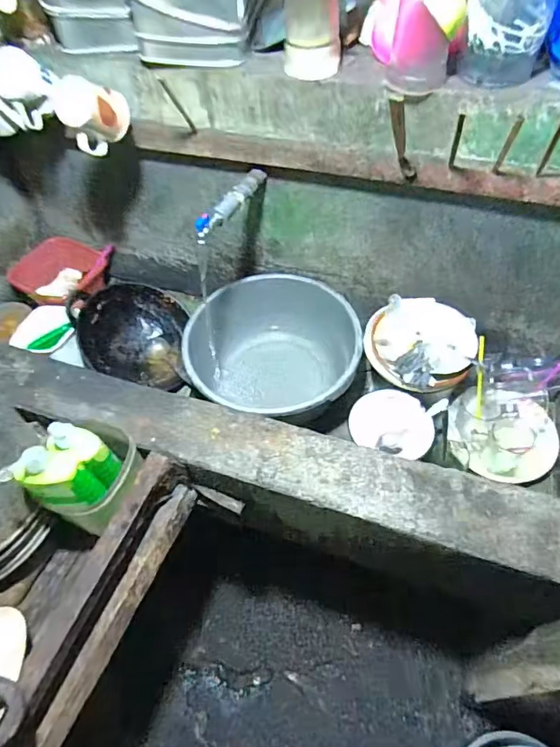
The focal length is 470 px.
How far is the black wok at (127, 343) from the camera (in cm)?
117.3
